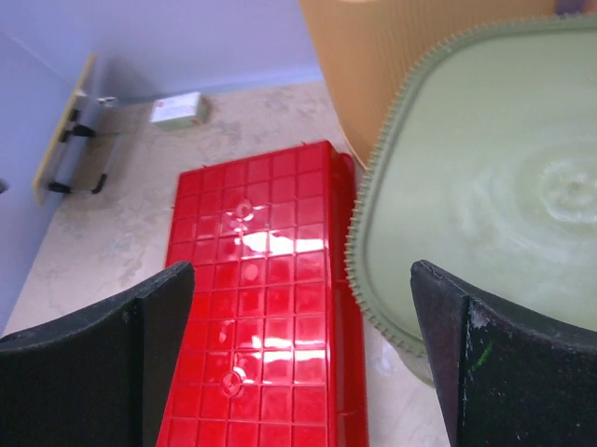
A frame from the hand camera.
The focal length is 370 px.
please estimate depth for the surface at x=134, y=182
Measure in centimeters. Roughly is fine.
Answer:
74
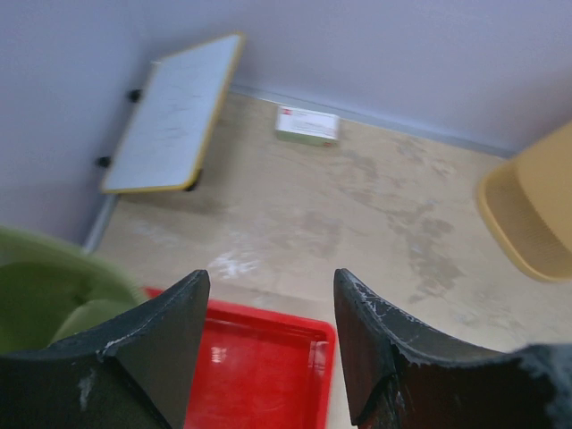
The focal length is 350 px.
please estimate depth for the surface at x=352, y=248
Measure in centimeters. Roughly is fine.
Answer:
61
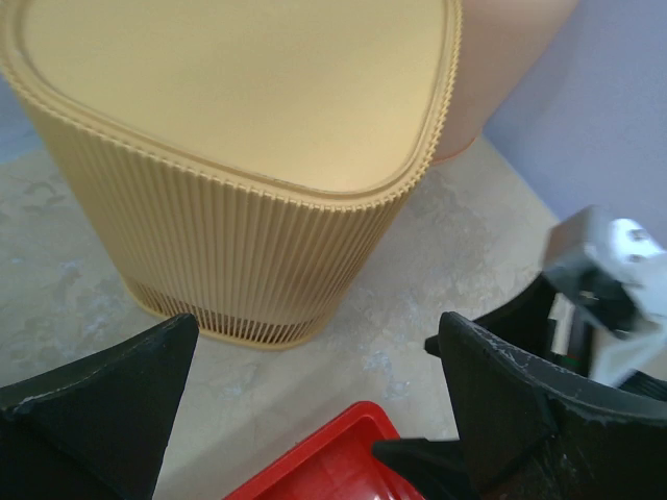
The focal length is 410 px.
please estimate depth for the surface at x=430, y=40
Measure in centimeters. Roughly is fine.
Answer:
23
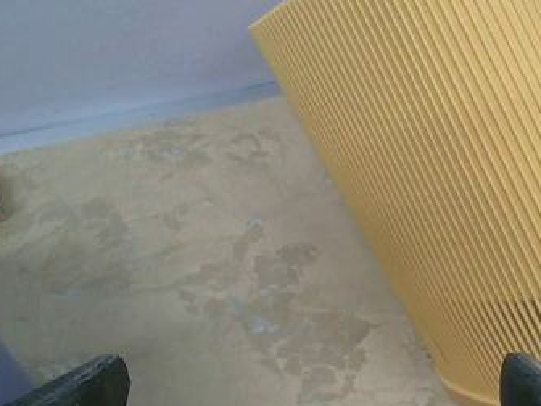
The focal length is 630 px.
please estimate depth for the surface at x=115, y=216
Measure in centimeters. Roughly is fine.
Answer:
58
